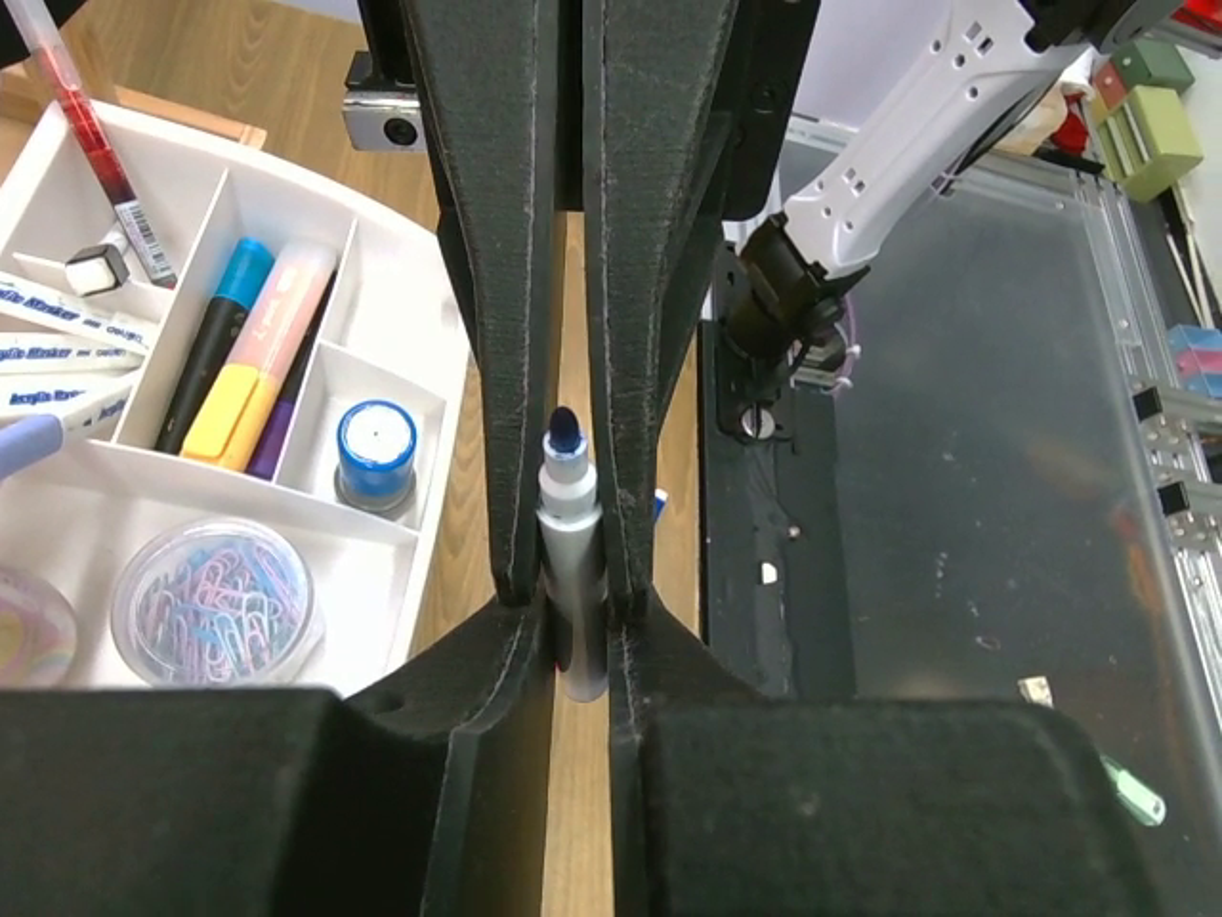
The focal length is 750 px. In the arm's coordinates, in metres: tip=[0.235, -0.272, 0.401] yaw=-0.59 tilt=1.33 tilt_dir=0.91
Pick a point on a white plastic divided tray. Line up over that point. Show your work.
White plastic divided tray: at (83, 511)
Spot straight below the gripper: (446, 742)
Error right in the image ~ -0.158 m
Error up in the image ~ 0.059 m
Image right, in the arm's axes = (cos(yaw), sin(yaw)) = (cos(-0.59), sin(-0.59)) = (0.831, -0.556)
Image up, in the arm's axes = (-sin(yaw), cos(yaw)) = (0.556, 0.831)
Move = error right * image right + error up * image up = -0.158 * (0.831, -0.556) + 0.059 * (0.556, 0.831) = (-0.098, 0.137) m
New position = tip + move = (0.235, -0.272) + (-0.098, 0.137) = (0.137, -0.135) m
Length of the move = sqrt((-0.098)**2 + 0.137**2) = 0.168 m
Lined up to begin with (within 0.02 m)? 0.168 >= 0.02, so no
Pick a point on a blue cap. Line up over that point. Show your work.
Blue cap: at (249, 268)
Spot straight below the gripper: (446, 742)
Error right in the image ~ -0.114 m
Error up in the image ~ 0.163 m
Image right, in the arm's axes = (cos(yaw), sin(yaw)) = (cos(-0.59), sin(-0.59)) = (0.831, -0.556)
Image up, in the arm's axes = (-sin(yaw), cos(yaw)) = (0.556, 0.831)
Move = error right * image right + error up * image up = -0.114 * (0.831, -0.556) + 0.163 * (0.556, 0.831) = (-0.004, 0.199) m
New position = tip + move = (0.235, -0.272) + (-0.004, 0.199) = (0.231, -0.073) m
Length of the move = sqrt((-0.004)**2 + 0.199**2) = 0.199 m
Lined up to begin with (within 0.02 m)? 0.199 >= 0.02, so no
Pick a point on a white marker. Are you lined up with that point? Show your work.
White marker: at (35, 304)
Spot straight below the gripper: (446, 742)
Error right in the image ~ -0.166 m
Error up in the image ~ 0.109 m
Image right, in the arm's axes = (cos(yaw), sin(yaw)) = (cos(-0.59), sin(-0.59)) = (0.831, -0.556)
Image up, in the arm's axes = (-sin(yaw), cos(yaw)) = (0.556, 0.831)
Move = error right * image right + error up * image up = -0.166 * (0.831, -0.556) + 0.109 * (0.556, 0.831) = (-0.077, 0.183) m
New position = tip + move = (0.235, -0.272) + (-0.077, 0.183) = (0.158, -0.089) m
Length of the move = sqrt((-0.077)**2 + 0.183**2) = 0.199 m
Lined up (within 0.02 m)? 0.199 >= 0.02, so no
